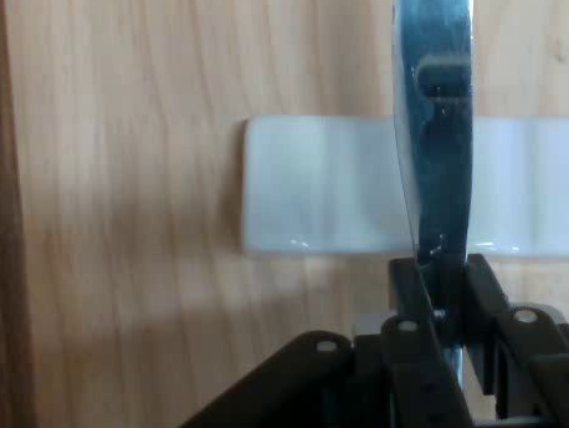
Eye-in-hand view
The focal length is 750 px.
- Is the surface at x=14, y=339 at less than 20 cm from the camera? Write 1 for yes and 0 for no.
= 1
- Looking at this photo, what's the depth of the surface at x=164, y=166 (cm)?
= 24.9
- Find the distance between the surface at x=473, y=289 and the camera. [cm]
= 17.0
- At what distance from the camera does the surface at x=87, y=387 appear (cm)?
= 24.7
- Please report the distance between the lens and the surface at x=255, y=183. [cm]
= 23.2
